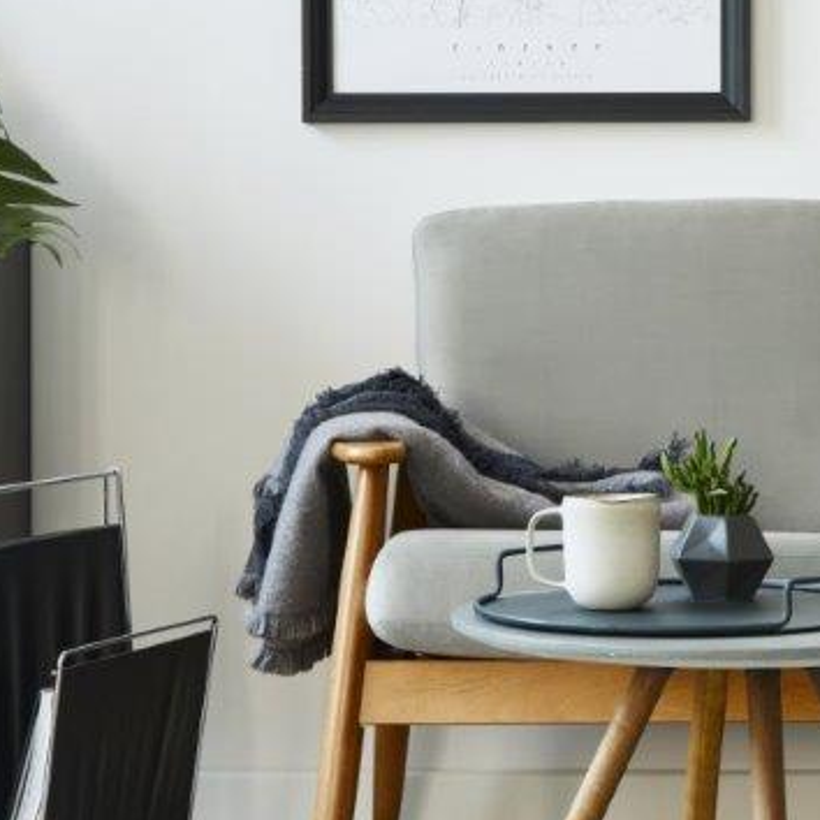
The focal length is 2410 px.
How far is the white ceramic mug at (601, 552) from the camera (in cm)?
235.0
